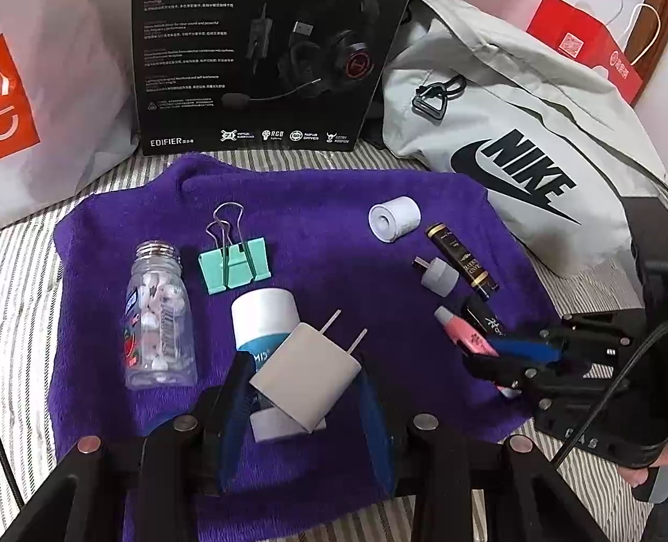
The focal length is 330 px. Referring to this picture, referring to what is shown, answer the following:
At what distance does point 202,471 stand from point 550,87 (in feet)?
1.265

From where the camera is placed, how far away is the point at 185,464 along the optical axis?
0.199 feet

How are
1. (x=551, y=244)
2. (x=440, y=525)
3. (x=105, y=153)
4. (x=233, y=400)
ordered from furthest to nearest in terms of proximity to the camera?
(x=551, y=244), (x=105, y=153), (x=233, y=400), (x=440, y=525)

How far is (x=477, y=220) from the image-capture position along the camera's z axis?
278 mm

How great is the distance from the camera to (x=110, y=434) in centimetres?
11.7

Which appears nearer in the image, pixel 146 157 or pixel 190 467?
pixel 190 467

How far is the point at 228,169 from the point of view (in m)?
0.221

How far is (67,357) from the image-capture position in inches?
4.64

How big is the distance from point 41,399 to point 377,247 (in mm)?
261

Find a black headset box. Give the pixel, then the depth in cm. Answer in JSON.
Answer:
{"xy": [271, 31], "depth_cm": 19.4}

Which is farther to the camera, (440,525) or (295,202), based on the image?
(295,202)

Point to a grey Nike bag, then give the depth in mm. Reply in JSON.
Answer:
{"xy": [522, 142], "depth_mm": 250}

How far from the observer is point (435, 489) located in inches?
2.22

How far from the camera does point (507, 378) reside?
0.174 meters

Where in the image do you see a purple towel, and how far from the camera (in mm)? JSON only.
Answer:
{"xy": [320, 195], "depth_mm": 240}

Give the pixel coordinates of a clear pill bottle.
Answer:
(157, 318)

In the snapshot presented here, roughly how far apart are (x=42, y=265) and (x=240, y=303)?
168 millimetres

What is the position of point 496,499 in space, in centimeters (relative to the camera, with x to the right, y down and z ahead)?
(4.3, 5.7, 6.1)

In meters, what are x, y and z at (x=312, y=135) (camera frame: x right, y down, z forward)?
(-0.018, -0.130, 0.294)

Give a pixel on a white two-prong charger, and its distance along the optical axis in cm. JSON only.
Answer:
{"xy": [309, 365], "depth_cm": 10.3}

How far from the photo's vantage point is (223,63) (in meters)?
0.205

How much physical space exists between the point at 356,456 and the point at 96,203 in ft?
0.738
